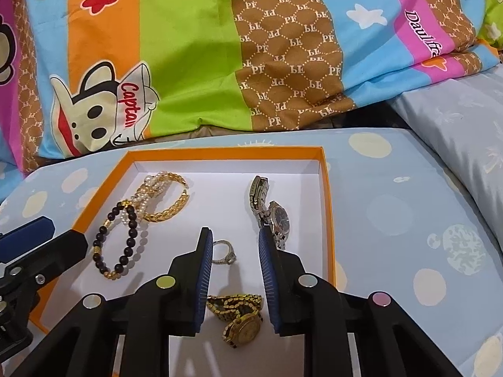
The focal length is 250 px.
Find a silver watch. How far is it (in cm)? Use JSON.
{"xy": [274, 215], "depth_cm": 17.8}
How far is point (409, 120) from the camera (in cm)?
24.6
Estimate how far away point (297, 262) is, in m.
0.090
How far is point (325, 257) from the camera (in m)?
0.150
